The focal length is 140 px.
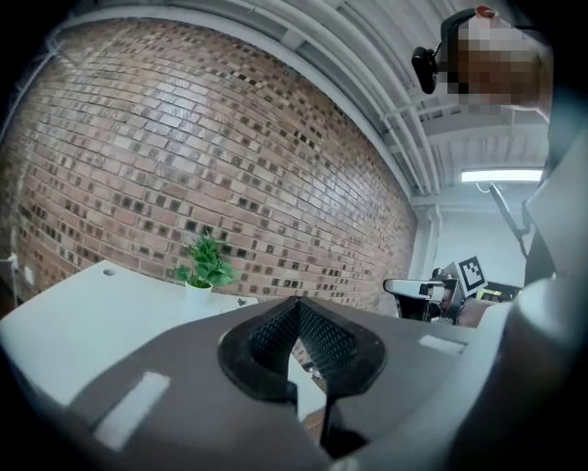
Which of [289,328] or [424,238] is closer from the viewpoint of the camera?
[289,328]

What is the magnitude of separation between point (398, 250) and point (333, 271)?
148.0cm

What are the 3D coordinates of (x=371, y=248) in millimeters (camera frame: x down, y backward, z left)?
(165, -1327, -789)

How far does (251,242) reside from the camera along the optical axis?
0.692 m

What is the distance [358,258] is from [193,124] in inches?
59.36

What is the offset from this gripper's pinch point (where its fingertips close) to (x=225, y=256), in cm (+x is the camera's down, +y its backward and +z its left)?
(6.0, -51.9, 34.8)

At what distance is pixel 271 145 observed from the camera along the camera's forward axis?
2.280 ft

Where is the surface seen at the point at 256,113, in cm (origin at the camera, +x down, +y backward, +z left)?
(-67.4, -62.5, 21.8)

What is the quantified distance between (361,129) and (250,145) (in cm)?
118.4

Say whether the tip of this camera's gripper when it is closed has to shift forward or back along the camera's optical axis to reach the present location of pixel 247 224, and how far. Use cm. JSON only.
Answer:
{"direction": "forward", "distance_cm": 56.5}

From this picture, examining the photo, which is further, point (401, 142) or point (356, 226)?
point (401, 142)

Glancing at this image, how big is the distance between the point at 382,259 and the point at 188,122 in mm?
2072

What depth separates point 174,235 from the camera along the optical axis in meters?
0.498

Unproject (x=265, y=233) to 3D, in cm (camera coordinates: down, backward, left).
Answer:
(0.1, -72.7, 16.2)

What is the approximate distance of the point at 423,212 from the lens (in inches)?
88.01

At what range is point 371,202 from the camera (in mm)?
1262

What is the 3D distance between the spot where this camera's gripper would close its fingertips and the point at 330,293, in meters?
1.073

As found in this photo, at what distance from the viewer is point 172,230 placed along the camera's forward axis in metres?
0.492

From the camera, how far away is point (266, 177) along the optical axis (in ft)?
2.307

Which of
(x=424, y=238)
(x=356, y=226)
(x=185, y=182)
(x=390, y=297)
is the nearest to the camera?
(x=185, y=182)

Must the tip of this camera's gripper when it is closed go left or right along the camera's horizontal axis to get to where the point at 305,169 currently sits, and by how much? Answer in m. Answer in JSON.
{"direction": "right", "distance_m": 0.055}

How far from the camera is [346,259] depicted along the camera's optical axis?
1115mm

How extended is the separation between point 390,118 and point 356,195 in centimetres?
107.9

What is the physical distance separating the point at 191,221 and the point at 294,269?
62.0cm

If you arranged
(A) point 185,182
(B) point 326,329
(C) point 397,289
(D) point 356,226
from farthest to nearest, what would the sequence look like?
(D) point 356,226, (A) point 185,182, (C) point 397,289, (B) point 326,329

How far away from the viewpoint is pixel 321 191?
2.967 feet

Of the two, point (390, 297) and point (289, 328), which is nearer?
point (289, 328)
